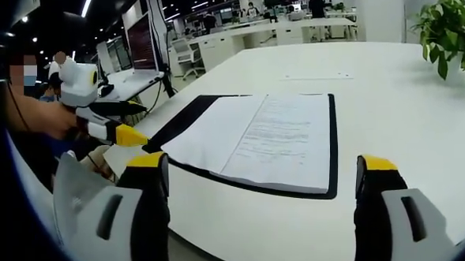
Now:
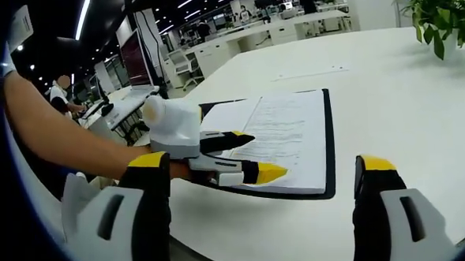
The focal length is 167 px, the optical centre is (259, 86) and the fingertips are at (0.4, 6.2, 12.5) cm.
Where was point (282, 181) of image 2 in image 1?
[286, 179]
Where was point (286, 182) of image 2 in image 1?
[290, 180]
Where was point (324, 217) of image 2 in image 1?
[326, 216]
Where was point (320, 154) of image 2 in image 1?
[325, 156]
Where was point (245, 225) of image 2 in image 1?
[245, 221]
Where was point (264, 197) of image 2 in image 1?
[267, 193]
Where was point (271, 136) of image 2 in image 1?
[277, 134]
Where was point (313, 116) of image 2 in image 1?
[318, 118]
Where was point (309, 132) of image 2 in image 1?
[315, 134]
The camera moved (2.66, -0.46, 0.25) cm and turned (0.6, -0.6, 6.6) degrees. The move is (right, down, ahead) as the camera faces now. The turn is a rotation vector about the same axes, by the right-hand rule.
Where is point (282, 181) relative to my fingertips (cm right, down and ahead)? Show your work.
Match in image 1: (286, 179)
Lens distortion: too large to triangulate
Estimated depth ≈ 22.6 cm
Right of the camera ≈ 3.6 cm
Down from the camera ≈ 14.8 cm
From the fingertips = (right, down, depth) - fingertips = (3.6, 14.8, 22.6) - (0.4, 6.2, 12.5) = (3.2, 8.6, 10.1) cm
Between the fingers? no
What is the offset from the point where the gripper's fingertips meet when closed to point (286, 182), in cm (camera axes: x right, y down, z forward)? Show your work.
Match in image 1: (290, 180)
Lens distortion: too large to triangulate
Estimated depth ≈ 22.3 cm
Right of the camera ≈ 4.1 cm
Down from the camera ≈ 14.8 cm
From the fingertips = (right, down, depth) - fingertips = (4.1, 14.8, 22.3) - (0.4, 6.2, 12.5) = (3.7, 8.6, 9.8) cm
Between the fingers? no
